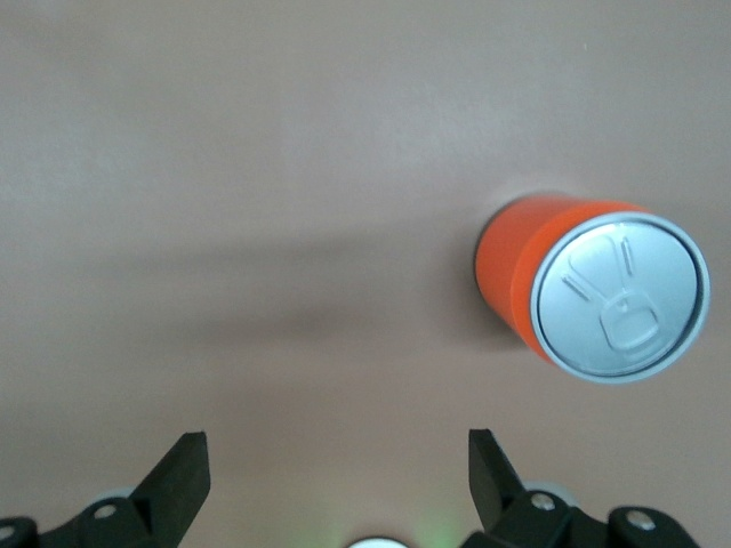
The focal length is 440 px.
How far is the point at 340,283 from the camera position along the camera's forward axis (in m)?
0.626

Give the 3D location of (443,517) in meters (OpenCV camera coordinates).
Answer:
(0.121, 0.389, 0.704)

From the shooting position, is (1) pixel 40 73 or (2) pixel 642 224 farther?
(1) pixel 40 73

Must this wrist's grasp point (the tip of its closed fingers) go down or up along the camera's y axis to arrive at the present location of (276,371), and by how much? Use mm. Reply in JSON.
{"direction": "down", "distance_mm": 83}

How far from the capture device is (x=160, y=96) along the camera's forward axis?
576mm

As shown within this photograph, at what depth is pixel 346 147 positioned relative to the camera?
0.585m

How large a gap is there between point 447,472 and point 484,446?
0.615 metres

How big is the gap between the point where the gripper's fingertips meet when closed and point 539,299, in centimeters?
30.4

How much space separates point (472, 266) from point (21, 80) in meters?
0.649

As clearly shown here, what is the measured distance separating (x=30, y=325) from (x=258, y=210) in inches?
15.43

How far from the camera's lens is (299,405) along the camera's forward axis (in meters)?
0.669

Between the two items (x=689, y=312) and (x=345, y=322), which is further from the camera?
(x=345, y=322)

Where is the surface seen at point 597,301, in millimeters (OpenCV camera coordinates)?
(214, 24, 410)

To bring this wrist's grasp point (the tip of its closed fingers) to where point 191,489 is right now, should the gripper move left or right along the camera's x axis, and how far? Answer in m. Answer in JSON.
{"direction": "left", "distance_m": 0.044}

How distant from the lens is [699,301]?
0.409 metres

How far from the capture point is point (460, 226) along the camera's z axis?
1.981 feet

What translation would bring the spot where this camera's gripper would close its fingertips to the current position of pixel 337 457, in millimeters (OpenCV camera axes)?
(-37, 223, 522)

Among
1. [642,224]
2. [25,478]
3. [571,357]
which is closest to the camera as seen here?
[642,224]

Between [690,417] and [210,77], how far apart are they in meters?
0.836

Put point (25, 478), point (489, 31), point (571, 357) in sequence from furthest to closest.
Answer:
point (25, 478)
point (489, 31)
point (571, 357)

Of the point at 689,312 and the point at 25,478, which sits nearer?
the point at 689,312

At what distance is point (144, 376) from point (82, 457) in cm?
18.4

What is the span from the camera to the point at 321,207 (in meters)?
0.603

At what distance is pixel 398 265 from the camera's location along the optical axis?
61.8 cm

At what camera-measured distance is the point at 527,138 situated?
1.891 feet

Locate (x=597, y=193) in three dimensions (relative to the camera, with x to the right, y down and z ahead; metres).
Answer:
(0.308, -0.111, 0.590)

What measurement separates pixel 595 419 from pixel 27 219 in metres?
0.874
